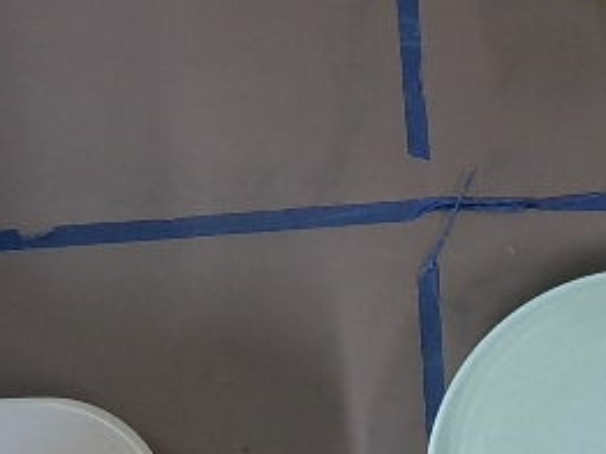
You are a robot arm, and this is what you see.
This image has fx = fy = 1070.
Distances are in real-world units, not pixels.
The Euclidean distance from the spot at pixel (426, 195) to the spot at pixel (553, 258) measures 67 mm.
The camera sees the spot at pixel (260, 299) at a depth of 511 mm.
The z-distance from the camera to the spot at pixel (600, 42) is 482 mm.
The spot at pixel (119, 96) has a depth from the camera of 502 mm.
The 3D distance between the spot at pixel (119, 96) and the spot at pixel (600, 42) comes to 224 mm.
